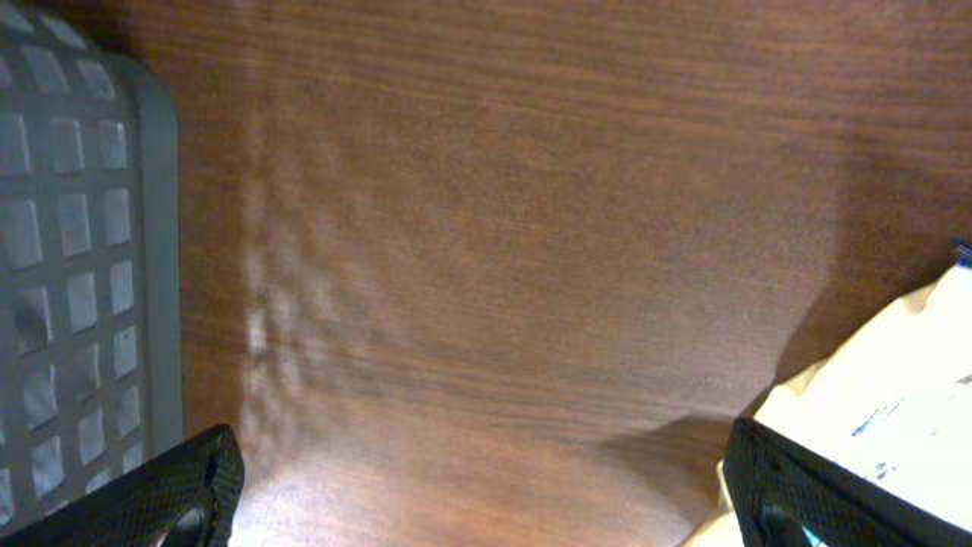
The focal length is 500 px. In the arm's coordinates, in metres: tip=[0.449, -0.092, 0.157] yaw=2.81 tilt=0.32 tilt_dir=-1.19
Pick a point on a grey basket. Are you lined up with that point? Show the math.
Grey basket: at (88, 135)
Where the gripper would land: (552, 272)
Gap right in the image ≈ -0.201 m
Gap up in the image ≈ 0.066 m
Image right, in the arm's axes = (cos(yaw), sin(yaw)) = (cos(2.81), sin(2.81)) = (-0.946, 0.326)
Image up, in the arm's axes = (-sin(yaw), cos(yaw)) = (-0.326, -0.946)
Move = gap right × image right + gap up × image up = -0.201 × (-0.946, 0.326) + 0.066 × (-0.326, -0.946) = (0.169, -0.128) m
Target = tip + move = (0.449, -0.092) + (0.169, -0.128) = (0.618, -0.220) m
Distance to move = √(0.169² + (-0.128)²) = 0.212 m
Lined up (within 0.02 m)? 0.212 ≥ 0.02, so no
